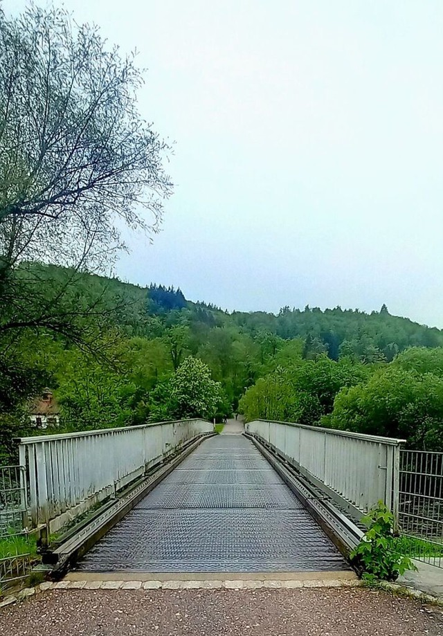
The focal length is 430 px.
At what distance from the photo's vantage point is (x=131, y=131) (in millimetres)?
7879

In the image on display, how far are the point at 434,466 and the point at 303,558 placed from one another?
1.31 meters

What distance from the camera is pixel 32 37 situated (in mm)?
6992

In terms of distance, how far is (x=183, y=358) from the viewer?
50500 millimetres

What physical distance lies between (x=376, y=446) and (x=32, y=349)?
6.85 metres

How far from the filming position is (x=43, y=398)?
368 inches

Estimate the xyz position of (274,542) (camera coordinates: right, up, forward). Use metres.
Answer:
(0.48, -2.03, 3.90)

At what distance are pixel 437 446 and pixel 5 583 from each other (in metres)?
17.7

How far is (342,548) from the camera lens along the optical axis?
3551mm

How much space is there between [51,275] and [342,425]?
16.9m

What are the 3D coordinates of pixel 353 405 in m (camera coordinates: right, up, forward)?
(6.32, -4.21, 20.67)

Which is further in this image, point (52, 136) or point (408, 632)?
point (52, 136)

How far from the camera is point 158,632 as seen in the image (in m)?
2.41

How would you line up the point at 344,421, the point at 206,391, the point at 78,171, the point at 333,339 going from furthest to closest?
the point at 333,339 > the point at 206,391 > the point at 344,421 > the point at 78,171

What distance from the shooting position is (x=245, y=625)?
2.47 m

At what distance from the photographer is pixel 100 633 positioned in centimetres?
241

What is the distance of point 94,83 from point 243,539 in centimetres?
751

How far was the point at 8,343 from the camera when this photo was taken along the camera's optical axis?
809 cm

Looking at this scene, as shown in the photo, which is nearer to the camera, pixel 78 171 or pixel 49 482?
pixel 49 482

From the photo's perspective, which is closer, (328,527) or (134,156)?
(328,527)

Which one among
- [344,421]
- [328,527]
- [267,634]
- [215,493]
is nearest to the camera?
[267,634]

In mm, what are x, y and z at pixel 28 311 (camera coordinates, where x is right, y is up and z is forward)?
(-3434, 111, 7684)

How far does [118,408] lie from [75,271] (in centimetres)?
1902
